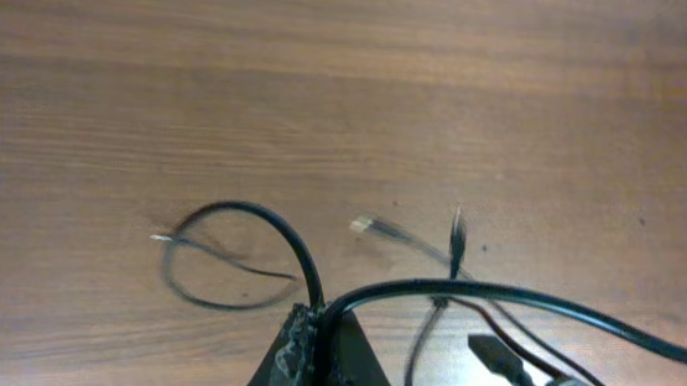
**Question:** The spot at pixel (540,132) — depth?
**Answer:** Around 47.6 centimeters.

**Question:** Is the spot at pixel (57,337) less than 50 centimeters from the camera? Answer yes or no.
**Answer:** Yes.

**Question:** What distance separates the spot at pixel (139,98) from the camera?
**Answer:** Around 37.4 centimeters.

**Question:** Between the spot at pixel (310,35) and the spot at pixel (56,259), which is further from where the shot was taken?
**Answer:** The spot at pixel (310,35).

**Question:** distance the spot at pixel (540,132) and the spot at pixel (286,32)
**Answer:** Around 31.2 centimeters.

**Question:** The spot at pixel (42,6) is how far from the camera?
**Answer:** Around 36.0 centimeters.

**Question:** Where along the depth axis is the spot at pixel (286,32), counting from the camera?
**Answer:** Around 41.4 centimeters.

